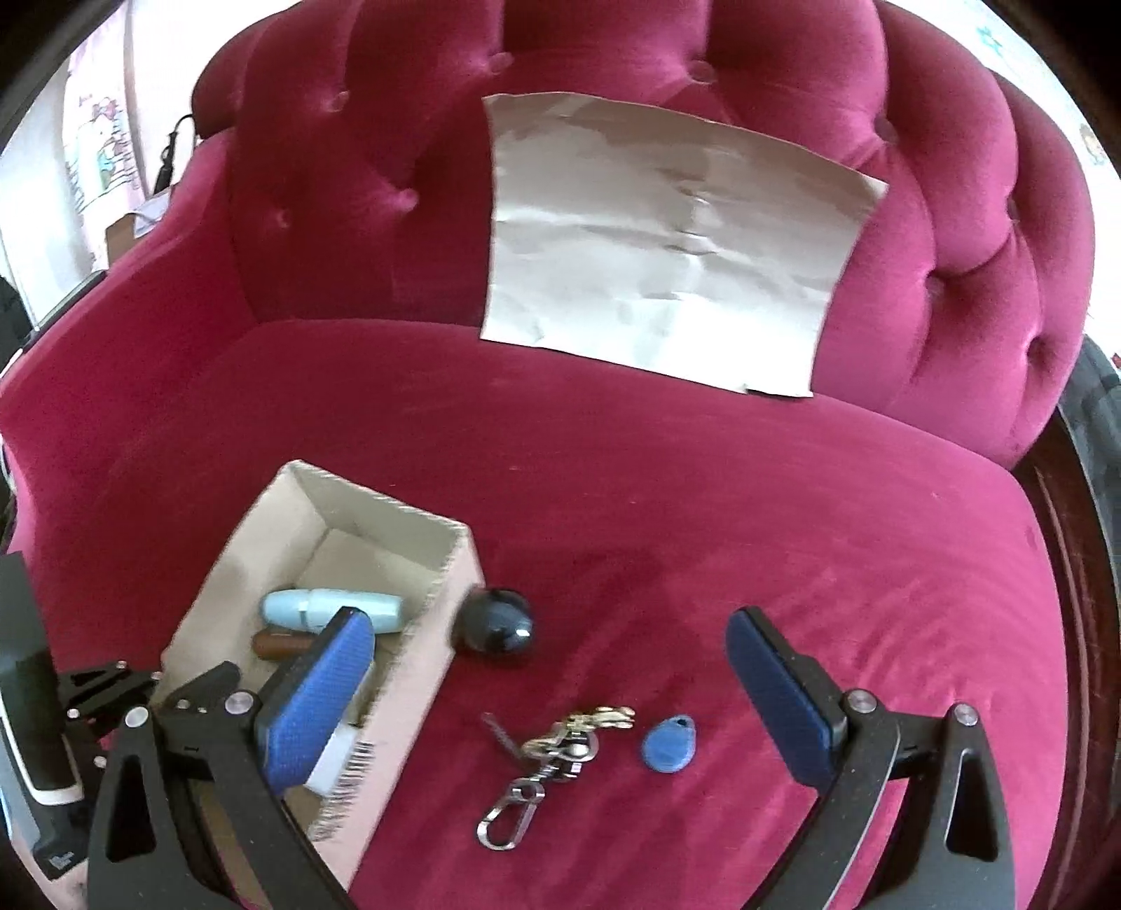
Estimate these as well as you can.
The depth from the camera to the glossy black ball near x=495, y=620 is 0.19m.
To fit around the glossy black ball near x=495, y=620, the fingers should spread 0.04m.
